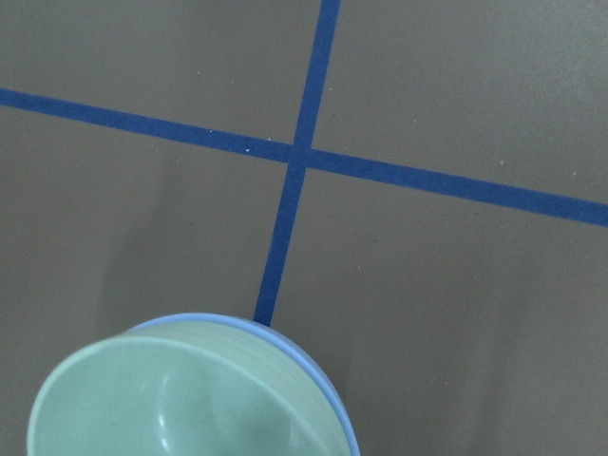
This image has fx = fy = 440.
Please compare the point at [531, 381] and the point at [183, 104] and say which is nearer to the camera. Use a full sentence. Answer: Out of the point at [531, 381] and the point at [183, 104], closest to the camera is the point at [531, 381].
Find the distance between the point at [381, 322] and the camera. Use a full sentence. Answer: The z-distance from the camera to the point at [381, 322] is 22.0 centimeters.
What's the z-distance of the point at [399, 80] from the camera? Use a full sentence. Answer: Seen from the camera, the point at [399, 80] lies at a depth of 22.2 centimeters.
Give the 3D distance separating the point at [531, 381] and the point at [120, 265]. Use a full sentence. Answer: The distance of the point at [531, 381] from the point at [120, 265] is about 22.2 centimeters.
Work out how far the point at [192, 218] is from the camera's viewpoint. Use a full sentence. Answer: The point at [192, 218] is at a depth of 24.1 centimeters.
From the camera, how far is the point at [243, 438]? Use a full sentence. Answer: The camera depth at the point at [243, 438] is 21.7 centimeters.
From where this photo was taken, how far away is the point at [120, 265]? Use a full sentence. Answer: The distance from the camera to the point at [120, 265] comes out to 24.9 centimeters.
